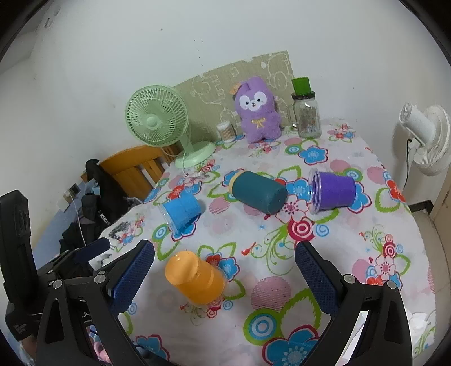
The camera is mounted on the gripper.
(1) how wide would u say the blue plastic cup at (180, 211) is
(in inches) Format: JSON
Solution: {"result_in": 3.1}
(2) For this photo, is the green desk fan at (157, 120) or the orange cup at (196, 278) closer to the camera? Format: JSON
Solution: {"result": "orange cup"}
